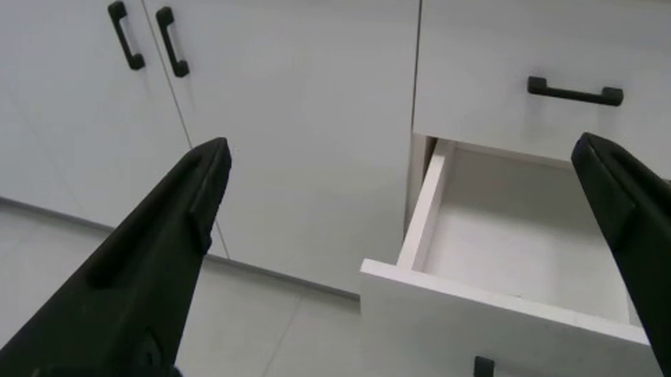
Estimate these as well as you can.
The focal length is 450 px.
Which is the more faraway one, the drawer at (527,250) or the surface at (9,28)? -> the surface at (9,28)
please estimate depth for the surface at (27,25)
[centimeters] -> 75.4 cm
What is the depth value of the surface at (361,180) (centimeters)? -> 70.6 cm
